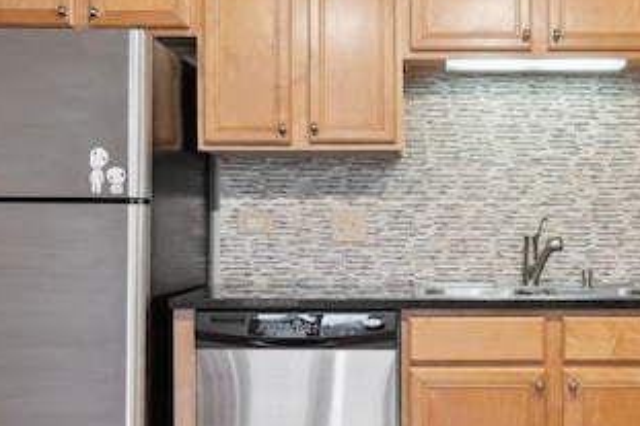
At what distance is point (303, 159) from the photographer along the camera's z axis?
3.47m

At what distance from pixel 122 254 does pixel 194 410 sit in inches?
21.9

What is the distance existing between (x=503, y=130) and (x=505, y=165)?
143 millimetres

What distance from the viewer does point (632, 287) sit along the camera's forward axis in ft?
10.6

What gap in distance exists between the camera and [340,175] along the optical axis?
137 inches

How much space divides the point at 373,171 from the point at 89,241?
3.88 feet

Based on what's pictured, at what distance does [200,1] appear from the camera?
3.21 m

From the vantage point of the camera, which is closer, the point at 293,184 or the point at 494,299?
the point at 494,299

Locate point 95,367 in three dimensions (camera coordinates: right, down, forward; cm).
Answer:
(-68, 48, 276)

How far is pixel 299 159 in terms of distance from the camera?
3477 millimetres

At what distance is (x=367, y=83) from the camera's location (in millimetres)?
3098

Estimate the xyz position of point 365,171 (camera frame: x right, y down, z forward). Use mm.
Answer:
(187, -167, 3462)

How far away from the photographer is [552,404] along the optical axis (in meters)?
2.67

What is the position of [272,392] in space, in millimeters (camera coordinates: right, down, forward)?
(-146, 575, 2789)

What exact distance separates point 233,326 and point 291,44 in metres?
1.04

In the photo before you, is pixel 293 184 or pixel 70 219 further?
pixel 293 184

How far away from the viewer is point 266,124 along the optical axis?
124 inches

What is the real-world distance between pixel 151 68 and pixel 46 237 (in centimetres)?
61

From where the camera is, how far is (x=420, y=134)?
3435mm

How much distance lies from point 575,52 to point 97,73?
5.31ft

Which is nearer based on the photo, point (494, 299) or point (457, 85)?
point (494, 299)
